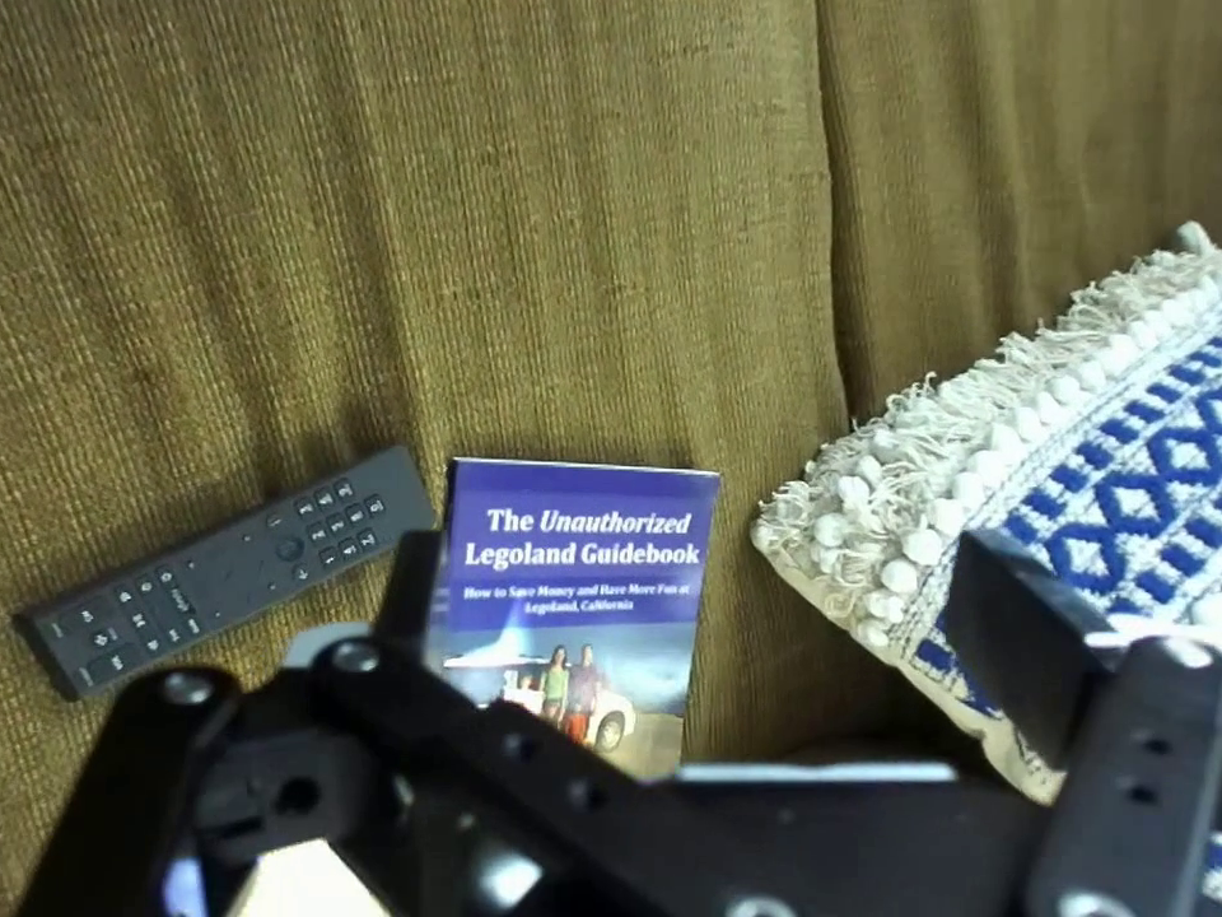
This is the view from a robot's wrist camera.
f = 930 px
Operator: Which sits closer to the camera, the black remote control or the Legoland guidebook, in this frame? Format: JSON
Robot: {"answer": "black remote control"}
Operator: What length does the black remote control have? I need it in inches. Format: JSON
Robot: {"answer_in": 7.0}
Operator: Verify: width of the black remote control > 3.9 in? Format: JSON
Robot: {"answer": false}
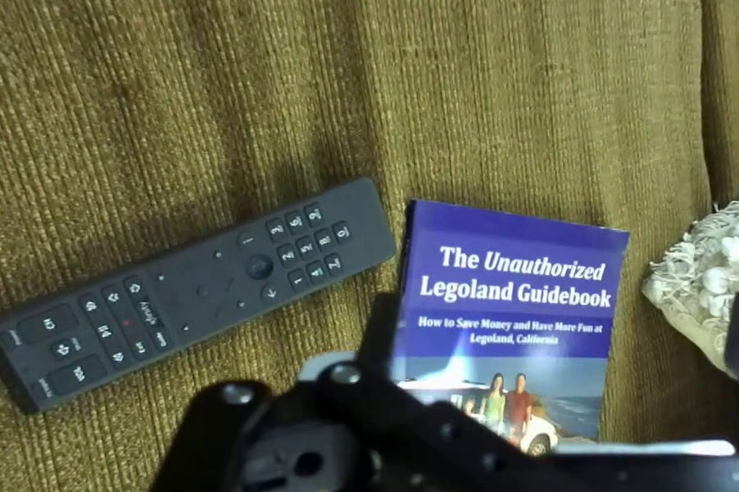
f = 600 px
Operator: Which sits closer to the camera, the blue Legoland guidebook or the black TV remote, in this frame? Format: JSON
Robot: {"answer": "black TV remote"}
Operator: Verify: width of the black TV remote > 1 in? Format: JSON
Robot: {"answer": true}
